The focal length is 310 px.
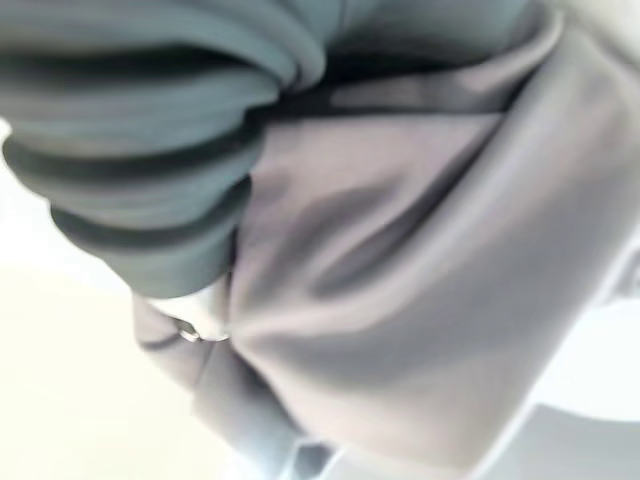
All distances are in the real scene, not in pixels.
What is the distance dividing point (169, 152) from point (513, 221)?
10.8cm

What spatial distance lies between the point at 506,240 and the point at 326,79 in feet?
0.261

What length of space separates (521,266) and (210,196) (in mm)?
107

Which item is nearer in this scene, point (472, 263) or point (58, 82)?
point (58, 82)

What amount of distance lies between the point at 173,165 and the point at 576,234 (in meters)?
0.129

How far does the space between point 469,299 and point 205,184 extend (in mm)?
93

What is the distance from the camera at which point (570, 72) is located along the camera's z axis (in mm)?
99

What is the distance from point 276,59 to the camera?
0.246 ft

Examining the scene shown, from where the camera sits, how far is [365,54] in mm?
90

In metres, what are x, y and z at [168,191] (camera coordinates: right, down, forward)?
(-0.032, -0.015, 0.075)

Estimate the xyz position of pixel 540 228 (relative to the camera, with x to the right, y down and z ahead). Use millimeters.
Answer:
(81, -9, 110)

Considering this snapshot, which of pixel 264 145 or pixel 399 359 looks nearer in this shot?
pixel 264 145

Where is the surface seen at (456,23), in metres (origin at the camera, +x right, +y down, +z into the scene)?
(0.042, -0.065, 0.088)

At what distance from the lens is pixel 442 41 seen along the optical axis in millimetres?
91

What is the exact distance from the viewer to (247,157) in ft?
0.261

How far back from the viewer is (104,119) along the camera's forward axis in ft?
0.247

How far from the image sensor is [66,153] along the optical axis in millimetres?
95

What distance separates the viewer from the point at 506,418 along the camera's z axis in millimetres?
117

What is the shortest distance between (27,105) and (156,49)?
0.045 meters

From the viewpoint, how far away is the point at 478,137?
96 millimetres
